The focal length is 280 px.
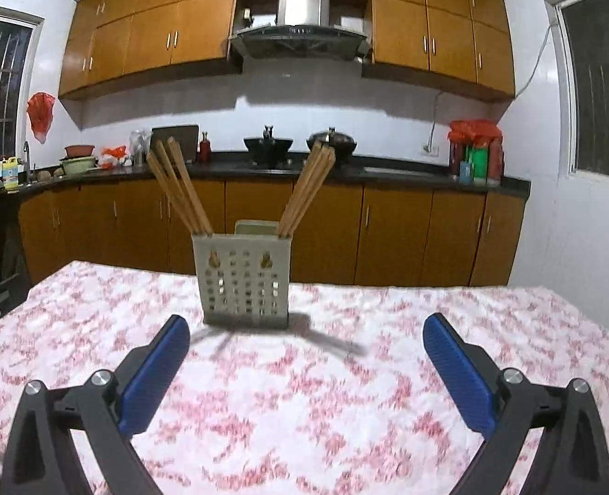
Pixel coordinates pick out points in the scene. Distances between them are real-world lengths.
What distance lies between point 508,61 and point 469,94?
1.507 ft

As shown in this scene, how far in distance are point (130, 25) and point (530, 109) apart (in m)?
2.924

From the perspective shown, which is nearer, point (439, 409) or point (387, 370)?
point (439, 409)

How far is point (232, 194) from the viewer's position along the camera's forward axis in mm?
1517

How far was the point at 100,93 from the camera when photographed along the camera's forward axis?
1723 millimetres

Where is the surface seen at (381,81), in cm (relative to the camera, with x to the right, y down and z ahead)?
(56.9, -123.1, 179.5)

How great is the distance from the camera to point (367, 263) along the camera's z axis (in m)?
1.639

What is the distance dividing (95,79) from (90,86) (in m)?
0.077

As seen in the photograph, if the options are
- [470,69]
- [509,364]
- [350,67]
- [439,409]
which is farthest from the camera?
[350,67]

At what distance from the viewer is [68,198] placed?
140.1 cm

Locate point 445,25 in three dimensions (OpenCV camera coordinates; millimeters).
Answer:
(958, -1494, 1299)

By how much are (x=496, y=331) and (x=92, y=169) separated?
254.5 centimetres

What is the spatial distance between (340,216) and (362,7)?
1.688 m

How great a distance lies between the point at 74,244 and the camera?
1506 millimetres

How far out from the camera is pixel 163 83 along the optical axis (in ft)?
5.942

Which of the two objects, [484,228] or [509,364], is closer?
[509,364]

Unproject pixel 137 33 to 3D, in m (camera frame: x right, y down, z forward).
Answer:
(-1.212, -1.530, 1.333)

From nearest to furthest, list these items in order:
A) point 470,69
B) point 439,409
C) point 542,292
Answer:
point 439,409 → point 542,292 → point 470,69

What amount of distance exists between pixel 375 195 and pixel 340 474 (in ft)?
4.753

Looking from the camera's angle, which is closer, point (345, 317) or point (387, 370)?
point (387, 370)

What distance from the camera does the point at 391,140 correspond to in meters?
1.934

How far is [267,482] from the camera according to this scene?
18.0 centimetres

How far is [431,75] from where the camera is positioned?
4.945 feet
